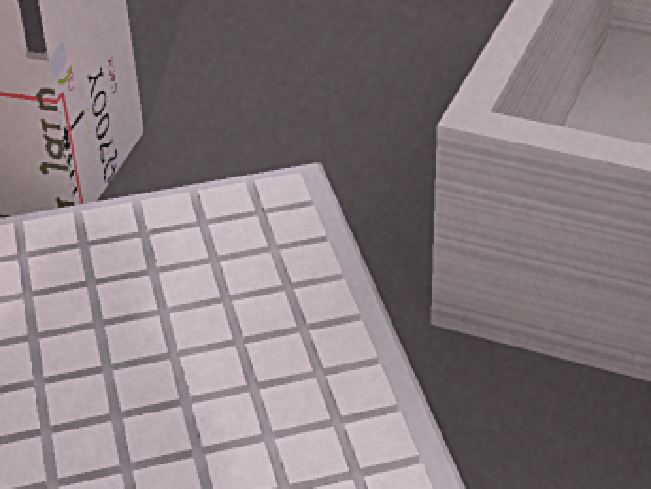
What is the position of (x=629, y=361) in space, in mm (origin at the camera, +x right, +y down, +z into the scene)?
(90, 34, 391)

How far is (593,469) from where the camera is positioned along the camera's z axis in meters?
0.368

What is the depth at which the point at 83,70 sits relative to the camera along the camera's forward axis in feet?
1.439

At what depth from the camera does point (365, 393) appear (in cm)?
36.9

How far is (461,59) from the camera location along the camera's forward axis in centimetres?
53.3

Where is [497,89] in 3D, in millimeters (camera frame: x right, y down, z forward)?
(49, -44, 380)

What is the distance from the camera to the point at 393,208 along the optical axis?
18.10 inches

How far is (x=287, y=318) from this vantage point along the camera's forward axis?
39.4 centimetres

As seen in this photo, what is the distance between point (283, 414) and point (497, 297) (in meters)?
0.077

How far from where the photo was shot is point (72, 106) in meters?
0.435

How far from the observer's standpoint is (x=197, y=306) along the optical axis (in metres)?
0.402

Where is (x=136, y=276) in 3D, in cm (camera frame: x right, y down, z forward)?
(-5.8, 1.0, 41.3)

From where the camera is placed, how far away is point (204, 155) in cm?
48.7
